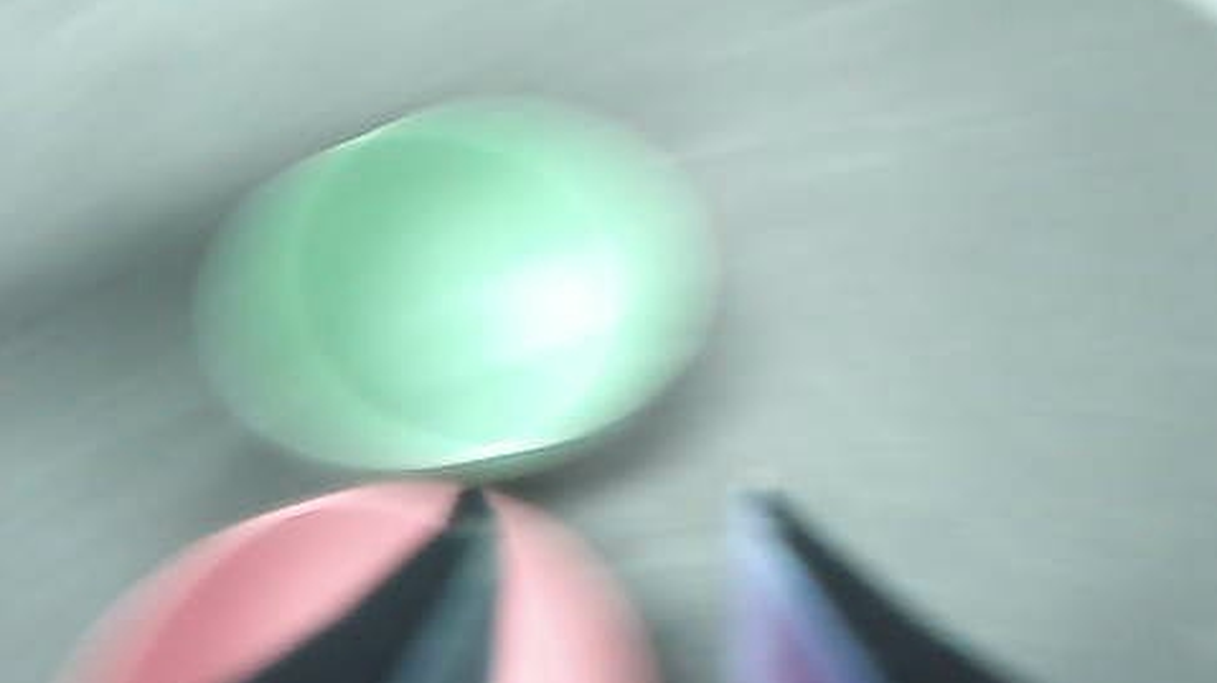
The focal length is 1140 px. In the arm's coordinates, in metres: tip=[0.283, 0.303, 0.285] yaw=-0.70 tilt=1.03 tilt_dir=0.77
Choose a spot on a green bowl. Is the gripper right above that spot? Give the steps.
Green bowl: at (453, 283)
Going straight down, the gripper lands: below the image
Error right in the image ≈ -0.024 m
Error up in the image ≈ 0.216 m
Image right, in the arm's axes = (cos(yaw), sin(yaw)) = (cos(-0.70), sin(-0.70)) = (0.765, -0.644)
Image up, in the arm's axes = (-sin(yaw), cos(yaw)) = (0.644, 0.765)
Move = error right × image right + error up × image up = -0.024 × (0.765, -0.644) + 0.216 × (0.644, 0.765) = (0.121, 0.181) m
Target = tip + move = (0.283, 0.303) + (0.121, 0.181) = (0.404, 0.484) m
Distance to move = √(0.121² + 0.181²) = 0.218 m
Lined up (within 0.02 m)? 0.218 ≥ 0.02, so no
